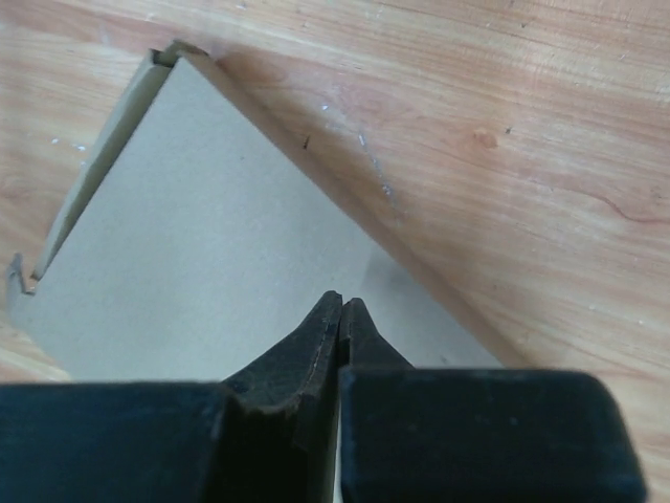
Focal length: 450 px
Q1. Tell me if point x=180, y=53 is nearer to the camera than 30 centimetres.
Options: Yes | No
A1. Yes

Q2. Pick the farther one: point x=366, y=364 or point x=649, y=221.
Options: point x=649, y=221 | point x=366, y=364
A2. point x=649, y=221

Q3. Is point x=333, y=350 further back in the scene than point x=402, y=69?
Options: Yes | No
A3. No

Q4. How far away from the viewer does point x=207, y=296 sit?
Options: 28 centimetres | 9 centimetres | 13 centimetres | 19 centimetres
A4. 19 centimetres

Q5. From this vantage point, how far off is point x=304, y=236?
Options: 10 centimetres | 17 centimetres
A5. 17 centimetres

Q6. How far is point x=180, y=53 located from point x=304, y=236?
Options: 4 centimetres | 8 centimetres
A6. 8 centimetres

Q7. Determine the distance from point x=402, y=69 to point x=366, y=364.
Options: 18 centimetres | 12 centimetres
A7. 12 centimetres

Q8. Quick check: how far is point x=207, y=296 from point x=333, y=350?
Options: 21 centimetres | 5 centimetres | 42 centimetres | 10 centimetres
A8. 10 centimetres

